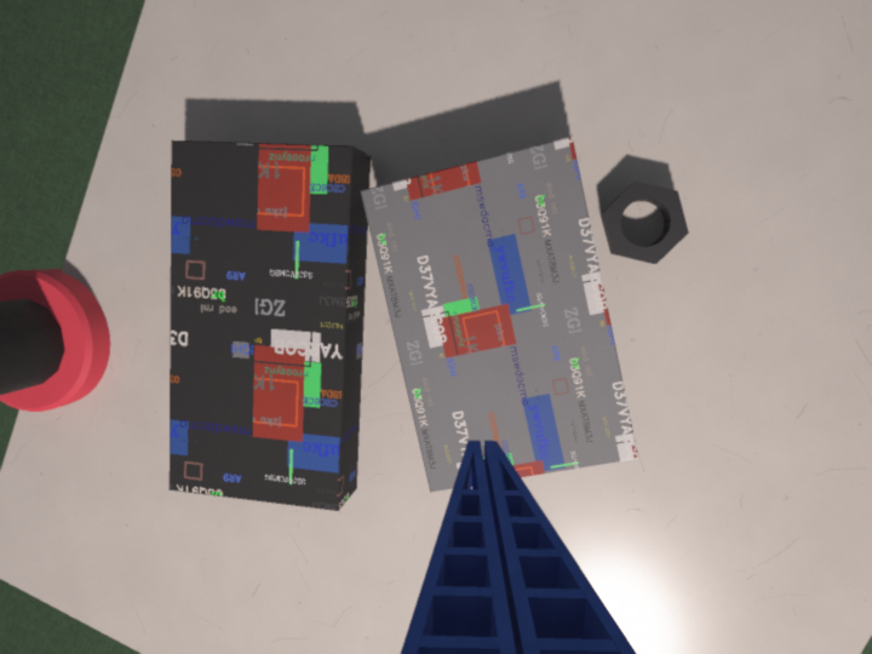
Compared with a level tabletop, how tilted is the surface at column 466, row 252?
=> 0°
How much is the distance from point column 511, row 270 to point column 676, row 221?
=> 3.5 inches
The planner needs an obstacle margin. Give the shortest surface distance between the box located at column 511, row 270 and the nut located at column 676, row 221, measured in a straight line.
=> 0.3 inches
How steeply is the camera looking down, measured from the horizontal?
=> 78°
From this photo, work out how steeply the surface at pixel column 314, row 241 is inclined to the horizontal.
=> 0°
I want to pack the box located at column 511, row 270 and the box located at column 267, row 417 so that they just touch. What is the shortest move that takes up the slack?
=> 0.3 inches
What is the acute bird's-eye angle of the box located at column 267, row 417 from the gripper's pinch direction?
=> 88°
